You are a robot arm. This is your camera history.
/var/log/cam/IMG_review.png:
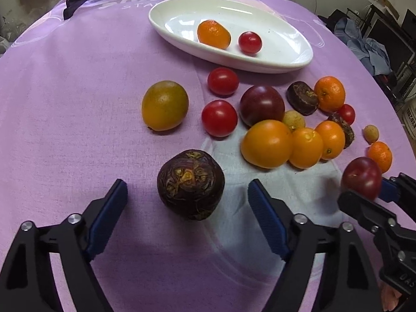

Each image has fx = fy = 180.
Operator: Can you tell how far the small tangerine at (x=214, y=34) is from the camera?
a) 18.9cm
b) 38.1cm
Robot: a)
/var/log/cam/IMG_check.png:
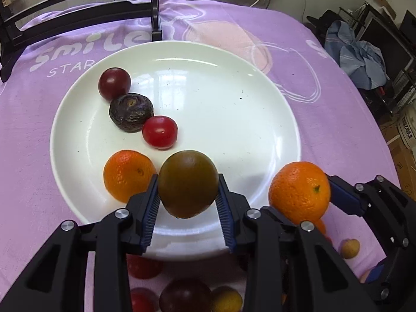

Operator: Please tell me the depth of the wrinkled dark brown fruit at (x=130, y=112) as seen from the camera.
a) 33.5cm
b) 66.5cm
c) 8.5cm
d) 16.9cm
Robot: d)
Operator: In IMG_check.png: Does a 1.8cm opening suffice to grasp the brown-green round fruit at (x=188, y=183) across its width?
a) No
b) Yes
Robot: a)
